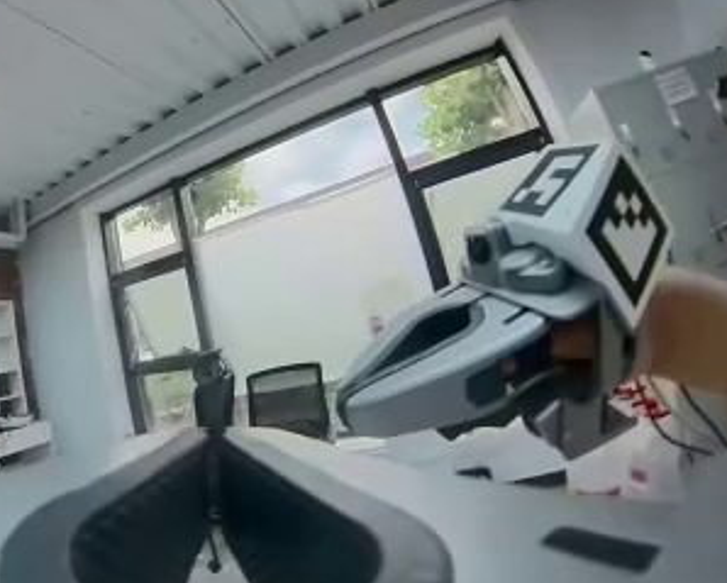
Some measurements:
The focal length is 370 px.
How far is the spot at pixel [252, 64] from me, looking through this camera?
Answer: 207 cm
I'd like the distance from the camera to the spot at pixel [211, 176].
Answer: 265 cm
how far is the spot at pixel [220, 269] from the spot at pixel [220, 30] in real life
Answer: 170 cm
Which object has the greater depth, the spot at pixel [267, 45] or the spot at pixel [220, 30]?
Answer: the spot at pixel [267, 45]
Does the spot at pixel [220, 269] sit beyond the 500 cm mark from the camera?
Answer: nope
